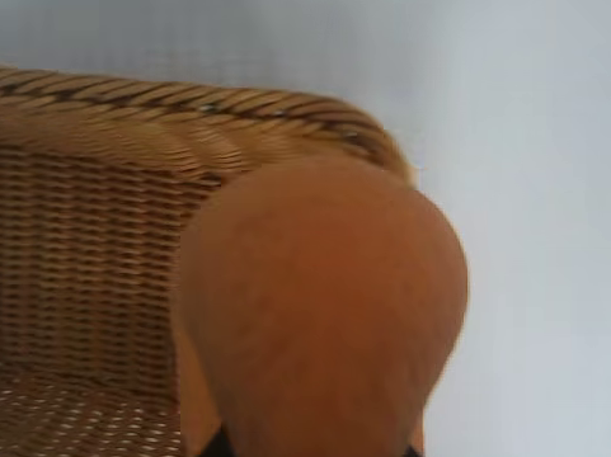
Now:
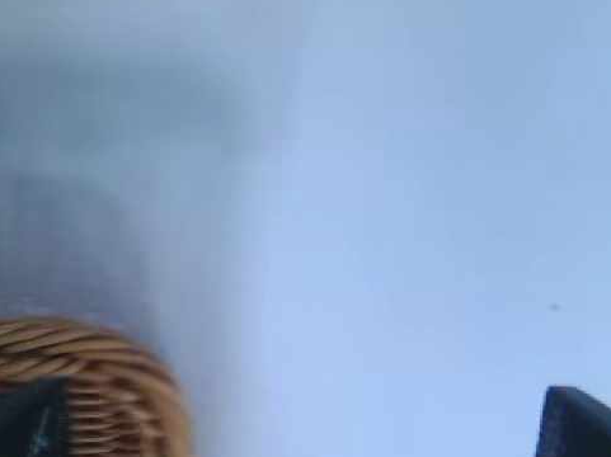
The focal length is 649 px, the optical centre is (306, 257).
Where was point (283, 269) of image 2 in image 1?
[484, 112]
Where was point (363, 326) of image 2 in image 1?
[559, 172]
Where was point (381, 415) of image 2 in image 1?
[568, 261]
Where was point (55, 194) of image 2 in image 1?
[284, 36]
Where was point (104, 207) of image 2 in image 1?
[325, 48]
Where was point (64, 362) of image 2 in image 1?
[305, 124]
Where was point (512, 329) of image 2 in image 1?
out of view
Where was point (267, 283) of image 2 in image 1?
[466, 125]
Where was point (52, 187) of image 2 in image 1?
[283, 29]
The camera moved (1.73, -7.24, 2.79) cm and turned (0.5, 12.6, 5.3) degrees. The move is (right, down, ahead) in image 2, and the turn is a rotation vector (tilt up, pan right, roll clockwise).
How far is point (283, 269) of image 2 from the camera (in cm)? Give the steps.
In image 1: (484, 112)
Lens distortion: small
With the camera's turn undone = (484, 112) rotated by (-0.5, -12.6, -5.3) degrees = (324, 114)
Shift in y = 114 - 269 = -155 px
Pixels from centre = 114 - 257 = -143 px
Depth = (focal length × move down - pixels from centre × move ahead) / shift = (649 × (-7.24) - (-143) × 2.79) / (-155) = (-4698.76 - (-398.97)) / (-155) = -4299.79 / (-155) = 27.7 cm
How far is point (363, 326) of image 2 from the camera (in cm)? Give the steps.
In image 1: (559, 172)
Lens distortion: small
With the camera's turn undone = (559, 172) rotated by (-0.5, -12.6, -5.3) degrees = (397, 167)
Shift in y = 167 - 326 = -159 px
Pixels from centre = 167 - 257 = -90 px
Depth = (focal length × move down - pixels from centre × move ahead) / shift = (649 × (-7.24) - (-90) × 2.79) / (-159) = (-4698.76 - (-251.1)) / (-159) = -4447.66 / (-159) = 28.0 cm
